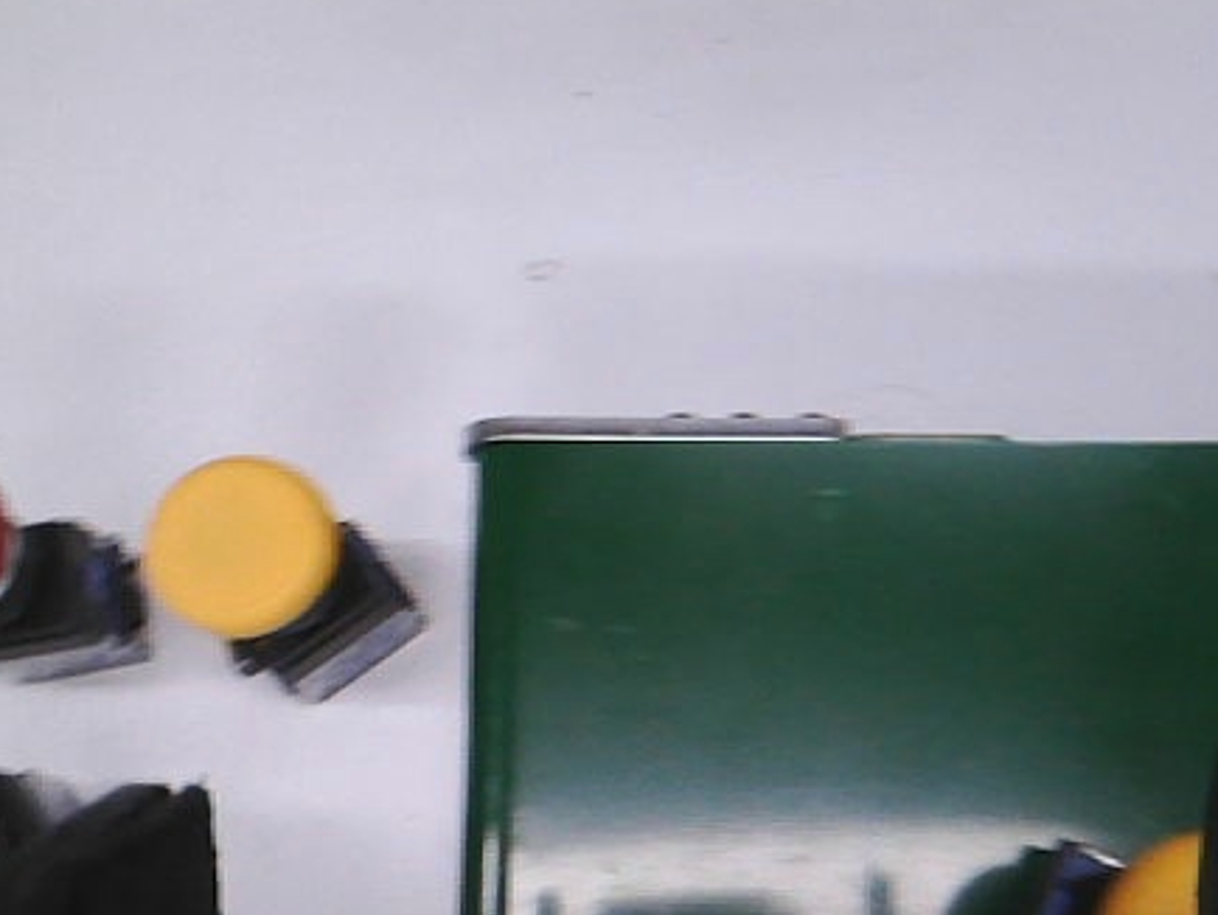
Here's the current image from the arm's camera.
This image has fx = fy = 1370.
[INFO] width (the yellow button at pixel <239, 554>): 1.4 in
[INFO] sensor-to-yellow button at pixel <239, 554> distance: 10.8 in
